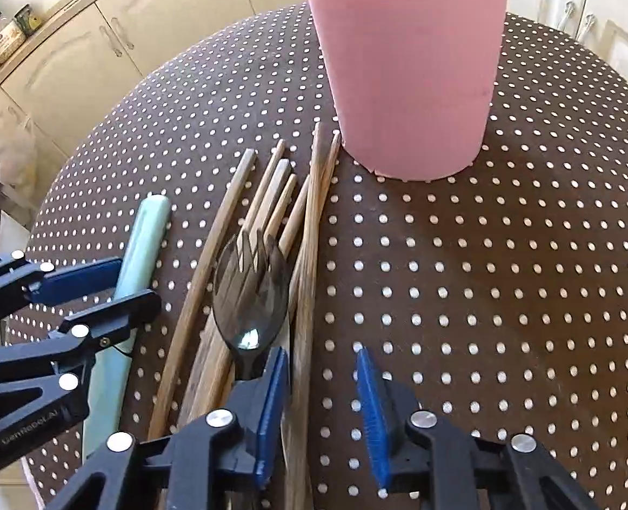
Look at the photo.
Point (529, 391) sits 10.4cm from the camera.
The extra depth of point (506, 88) over point (156, 472) is 11.5cm.
The range from the camera to point (142, 53) is 83.0cm.
From the camera's viewpoint, the farther of point (177, 276) and point (127, 509) is point (177, 276).
The range from the camera to point (92, 174) is 21.9cm.
The real-world distance between point (177, 276) and point (529, 391) is approximately 17.0cm.
